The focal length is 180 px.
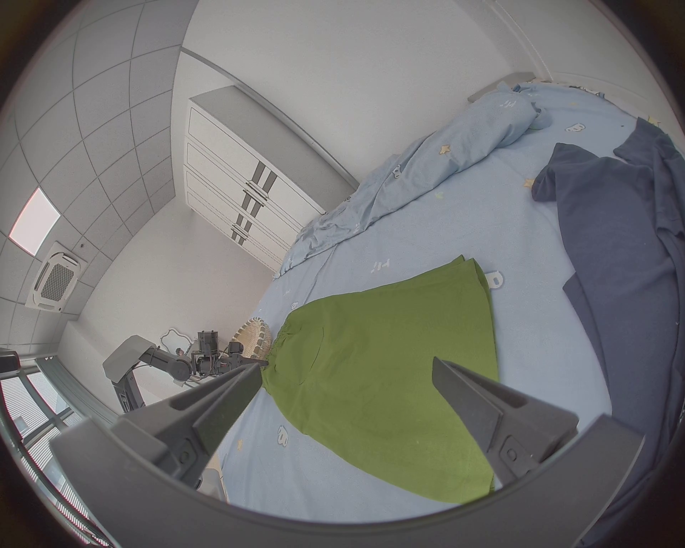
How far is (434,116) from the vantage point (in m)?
0.939

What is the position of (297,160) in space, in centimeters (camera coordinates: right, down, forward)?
(-36.0, -92.7, 133.6)

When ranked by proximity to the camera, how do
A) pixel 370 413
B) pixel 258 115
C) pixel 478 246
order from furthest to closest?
1. pixel 258 115
2. pixel 478 246
3. pixel 370 413

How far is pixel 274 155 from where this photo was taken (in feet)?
3.980

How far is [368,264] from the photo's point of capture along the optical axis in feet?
1.505

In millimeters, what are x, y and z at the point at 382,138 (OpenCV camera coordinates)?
(317, -1059, 1220)

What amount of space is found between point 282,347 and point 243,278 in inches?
135.85

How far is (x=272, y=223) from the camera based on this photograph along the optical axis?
1759 millimetres

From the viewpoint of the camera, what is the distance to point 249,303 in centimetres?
340.9

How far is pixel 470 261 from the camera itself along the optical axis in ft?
0.726

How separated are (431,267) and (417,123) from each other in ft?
4.441

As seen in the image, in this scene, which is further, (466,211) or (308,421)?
(466,211)

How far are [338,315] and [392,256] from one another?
0.174 meters

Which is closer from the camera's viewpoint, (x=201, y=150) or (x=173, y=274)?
(x=201, y=150)

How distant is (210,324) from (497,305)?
13.016ft

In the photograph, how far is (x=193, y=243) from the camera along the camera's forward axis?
9.854 ft

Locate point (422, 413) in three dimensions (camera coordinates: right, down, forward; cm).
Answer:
(8.2, 14.2, 15.4)

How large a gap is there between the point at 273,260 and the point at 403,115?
2.144 metres

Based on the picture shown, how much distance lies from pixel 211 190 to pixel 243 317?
7.990 feet

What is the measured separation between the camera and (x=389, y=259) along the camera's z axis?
15.73 inches

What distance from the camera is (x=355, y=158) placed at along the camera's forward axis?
4.725 ft

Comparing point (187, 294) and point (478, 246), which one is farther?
point (187, 294)

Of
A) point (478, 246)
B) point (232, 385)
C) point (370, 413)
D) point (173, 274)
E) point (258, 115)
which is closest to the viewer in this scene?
point (232, 385)
